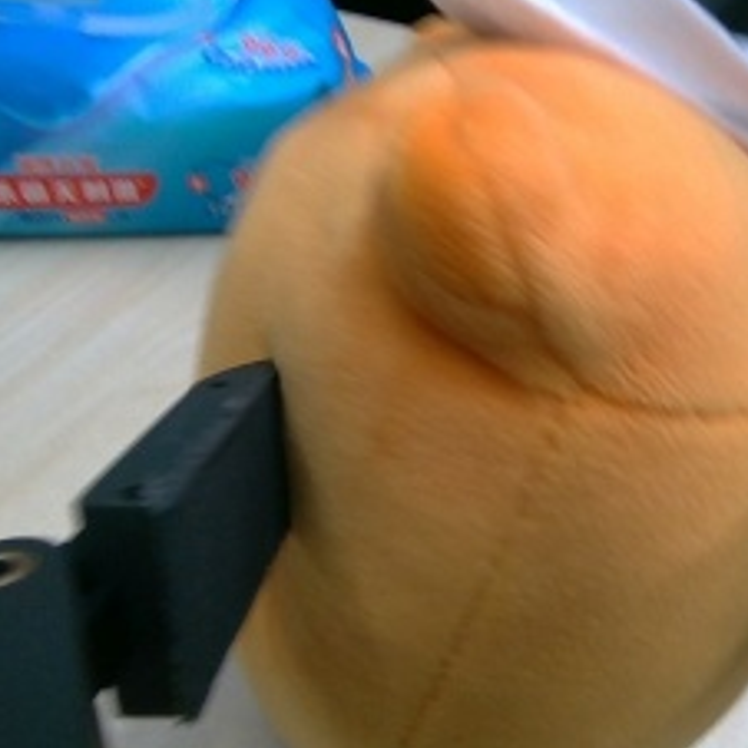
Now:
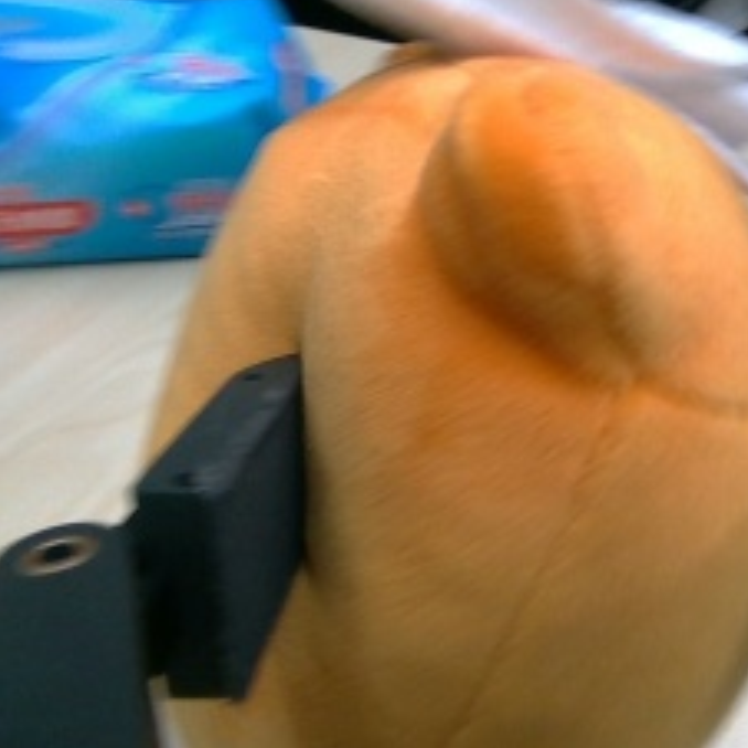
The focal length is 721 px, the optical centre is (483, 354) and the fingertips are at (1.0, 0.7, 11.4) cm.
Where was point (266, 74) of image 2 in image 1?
[325, 58]
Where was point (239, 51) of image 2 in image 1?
[298, 34]
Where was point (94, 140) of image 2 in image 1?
[162, 116]
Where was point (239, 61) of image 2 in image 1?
[299, 44]
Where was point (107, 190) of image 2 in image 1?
[171, 164]
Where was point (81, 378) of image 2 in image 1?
[150, 345]
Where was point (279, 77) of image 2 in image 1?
[342, 61]
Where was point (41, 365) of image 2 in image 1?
[111, 331]
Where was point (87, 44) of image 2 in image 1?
[154, 21]
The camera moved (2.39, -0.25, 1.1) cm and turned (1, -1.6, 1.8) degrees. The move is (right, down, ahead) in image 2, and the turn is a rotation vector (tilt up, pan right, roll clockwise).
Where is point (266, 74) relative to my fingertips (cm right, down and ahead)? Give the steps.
In image 1: (325, 58)
Lens distortion: small
Corrected for the turn = (325, 58) rotated by (-1, 1.6, -1.8) degrees = (338, 79)
Shift in x = 338 - 266 = 72 px
Pixels from centre = 338 - 483 = -145 px
Depth = (focal length * move right - pixels from centre * move ahead) / shift = (721 * 2.39 - (-145) * 1.1) / 72 = (1723.19 - (-159.5)) / 72 = 1882.69 / 72 = 26.1 cm
Right of the camera = (x - centre x) * depth / focal length = (266 - 483) * 26.1 / 721 = -7.9 cm
Down from the camera = (y - centre y) * depth / focal length = (74 - 354) * 26.1 / 721 = -10.1 cm
From the fingertips = (right, down, depth) - fingertips = (-7.9, -10.1, 26.1) - (1.0, 0.7, 11.4) = (-8.9, -10.8, 14.7) cm
Would the fingertips close on that exact spot? no
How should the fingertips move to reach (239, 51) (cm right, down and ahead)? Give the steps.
In image 1: (298, 34)
Lens distortion: small
Corrected for the turn = (298, 34) rotated by (-1, 1.6, -1.8) degrees = (311, 57)
Shift in x = 311 - 239 = 72 px
Pixels from centre = 311 - 483 = -172 px
Depth = (focal length * move right - pixels from centre * move ahead) / shift = (721 * 2.39 - (-172) * 1.1) / 72 = (1723.19 - (-189.2)) / 72 = 1912.39 / 72 = 26.6 cm
Right of the camera = (x - centre x) * depth / focal length = (239 - 483) * 26.6 / 721 = -9.0 cm
Down from the camera = (y - centre y) * depth / focal length = (51 - 354) * 26.6 / 721 = -11.2 cm
From the fingertips = (right, down, depth) - fingertips = (-9.0, -11.2, 26.6) - (1.0, 0.7, 11.4) = (-10.0, -11.9, 15.2) cm
Would the fingertips close on that exact spot? no
